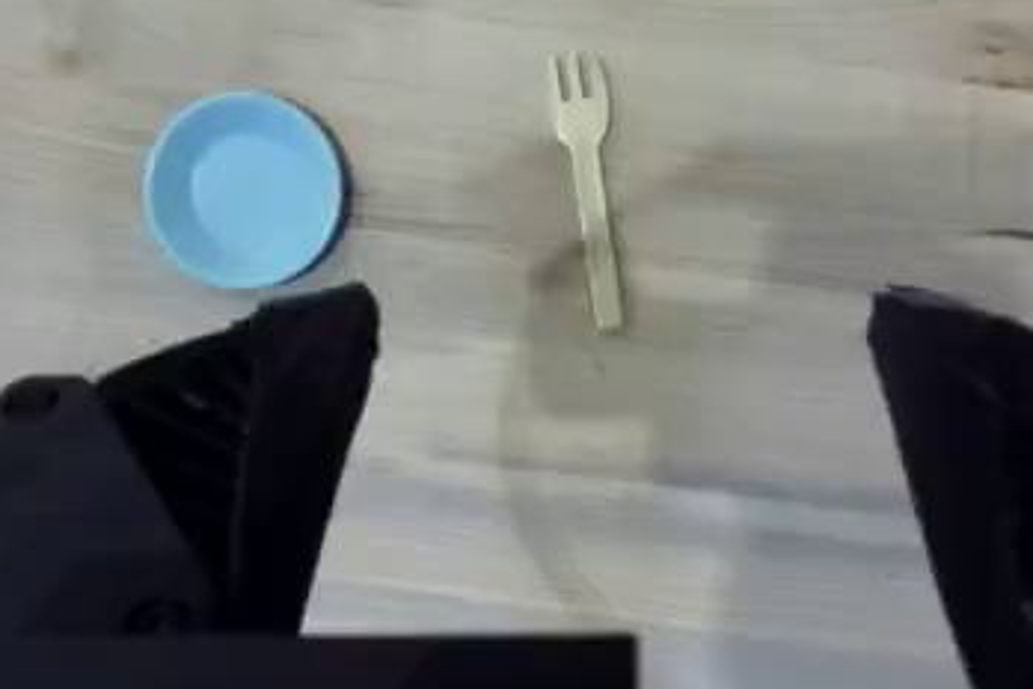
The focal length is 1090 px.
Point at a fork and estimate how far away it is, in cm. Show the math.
Pixel: (583, 93)
Opposite edges: (577, 54), (597, 329)
Apparent span = √((597 − 577)² + (329 − 54)²) = 276 px
Real span ≈ 11.2 cm
Depth = focal length × real span ÷ apparent span = 1090 × 11.2 ÷ 276 = 44.2 cm
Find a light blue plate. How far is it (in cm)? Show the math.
Pixel: (244, 179)
Opposite edges: (146, 190), (345, 190)
Apparent span = 345 − 146 = 199 px
Real span ≈ 7.9 cm
Depth = focal length × real span ÷ apparent span = 1090 × 7.9 ÷ 199 = 43.3 cm
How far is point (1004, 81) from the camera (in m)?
0.44
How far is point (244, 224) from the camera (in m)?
0.44
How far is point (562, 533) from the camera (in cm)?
44.6
